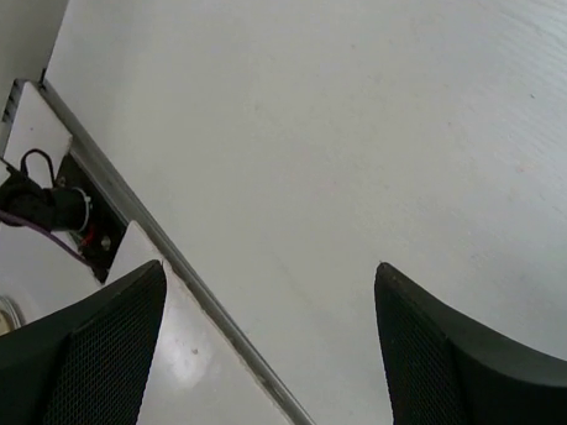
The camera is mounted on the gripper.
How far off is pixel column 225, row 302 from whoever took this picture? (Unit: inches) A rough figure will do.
I'd estimate 21 inches.

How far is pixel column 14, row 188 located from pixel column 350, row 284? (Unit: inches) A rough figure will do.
Best guess: 17 inches.

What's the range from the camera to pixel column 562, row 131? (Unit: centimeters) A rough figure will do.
It's roughly 33 centimeters from the lens.

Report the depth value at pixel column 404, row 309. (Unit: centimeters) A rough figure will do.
Its depth is about 11 centimeters.

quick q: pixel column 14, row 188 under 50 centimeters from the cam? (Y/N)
N

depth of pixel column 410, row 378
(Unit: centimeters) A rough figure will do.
About 10 centimeters.

